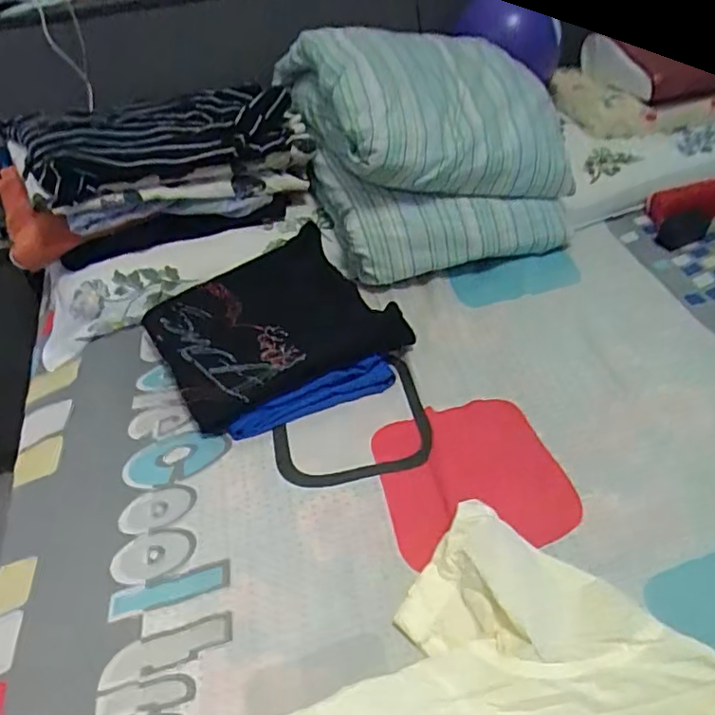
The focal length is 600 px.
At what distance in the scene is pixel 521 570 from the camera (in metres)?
0.514

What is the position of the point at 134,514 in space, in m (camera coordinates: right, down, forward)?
(-0.230, 0.162, 0.618)

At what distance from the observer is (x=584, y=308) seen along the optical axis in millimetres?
827

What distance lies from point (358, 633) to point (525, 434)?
28.7 centimetres

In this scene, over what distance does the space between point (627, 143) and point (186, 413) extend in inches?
34.93

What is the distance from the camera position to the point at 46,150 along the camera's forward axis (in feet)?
2.553

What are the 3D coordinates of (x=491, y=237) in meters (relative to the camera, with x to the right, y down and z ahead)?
(0.204, -0.183, 0.912)

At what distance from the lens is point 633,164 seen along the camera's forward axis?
1027 millimetres

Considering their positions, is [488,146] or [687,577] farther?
[488,146]

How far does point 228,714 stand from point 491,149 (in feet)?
2.488

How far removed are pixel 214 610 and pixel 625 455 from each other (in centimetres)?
44.5

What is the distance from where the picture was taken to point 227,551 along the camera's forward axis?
0.572 m

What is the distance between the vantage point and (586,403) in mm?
696

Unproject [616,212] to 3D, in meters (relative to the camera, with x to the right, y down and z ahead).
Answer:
(0.430, -0.240, 0.994)

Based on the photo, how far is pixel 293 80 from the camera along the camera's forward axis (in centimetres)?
105.0

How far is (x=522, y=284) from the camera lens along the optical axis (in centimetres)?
91.7

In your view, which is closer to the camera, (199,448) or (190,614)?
(190,614)

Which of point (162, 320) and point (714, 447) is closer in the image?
point (714, 447)

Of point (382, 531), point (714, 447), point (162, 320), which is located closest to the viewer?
point (382, 531)

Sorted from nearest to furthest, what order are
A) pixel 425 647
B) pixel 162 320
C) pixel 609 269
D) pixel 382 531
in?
1. pixel 425 647
2. pixel 382 531
3. pixel 162 320
4. pixel 609 269

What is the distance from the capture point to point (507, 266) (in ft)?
3.034

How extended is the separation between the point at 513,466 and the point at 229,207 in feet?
1.863

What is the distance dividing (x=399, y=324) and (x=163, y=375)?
0.316 meters
